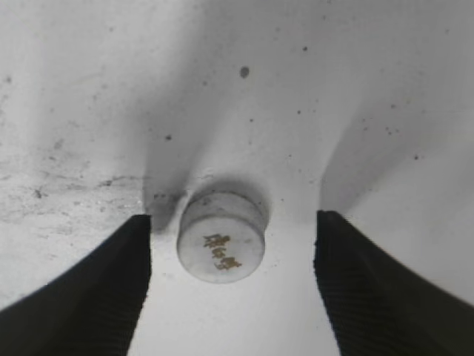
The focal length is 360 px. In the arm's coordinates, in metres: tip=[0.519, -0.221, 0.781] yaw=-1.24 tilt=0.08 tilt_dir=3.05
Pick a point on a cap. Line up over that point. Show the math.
Cap: at (221, 237)
Where the gripper would land: (235, 240)
Gap right in the image: about -0.005 m
Gap up in the image: about 0.006 m
Image right, in the arm's axes = (cos(yaw), sin(yaw)) = (cos(-1.24), sin(-1.24)) = (0.325, -0.946)
Image up, in the arm's axes = (-sin(yaw), cos(yaw)) = (0.946, 0.325)
Move = gap right * image right + gap up * image up = -0.005 * (0.325, -0.946) + 0.006 * (0.946, 0.325) = (0.004, 0.007) m
New position = tip + move = (0.519, -0.221) + (0.004, 0.007) = (0.523, -0.214) m
Length of the move = sqrt(0.004^2 + 0.007^2) = 0.008 m
Lined up already (within 0.02 m)? 0.008 < 0.02, so yes
